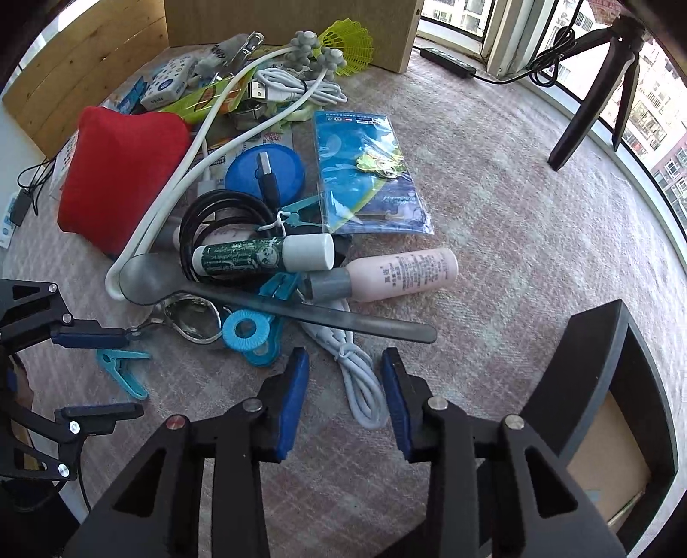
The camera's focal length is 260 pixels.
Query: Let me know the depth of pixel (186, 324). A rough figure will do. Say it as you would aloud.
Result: thirteen centimetres
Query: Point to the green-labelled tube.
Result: (262, 255)
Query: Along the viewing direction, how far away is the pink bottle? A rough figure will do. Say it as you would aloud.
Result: eleven centimetres
